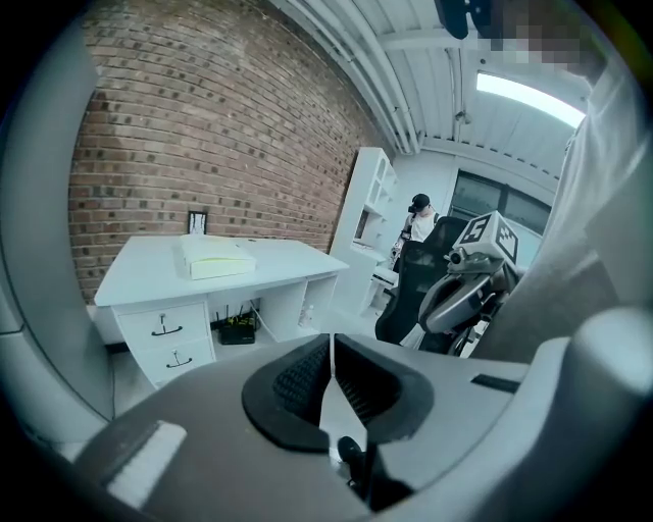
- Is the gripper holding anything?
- No, there is no object visible between its fingers.
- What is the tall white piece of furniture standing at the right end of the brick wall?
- A shelf unit
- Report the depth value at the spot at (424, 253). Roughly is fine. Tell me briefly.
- Approximately 27in.
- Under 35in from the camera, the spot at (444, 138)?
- no
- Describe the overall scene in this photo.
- A wide fisheye view shows a room with a brick wall, white furniture and a white ceiling with exposed pipes. A person in a dark cap is in the background near a tall shelf, and there is a black chair and a cube with black-and-white markers on the right. Dark gripper fingers are in the foreground above a grey surface.
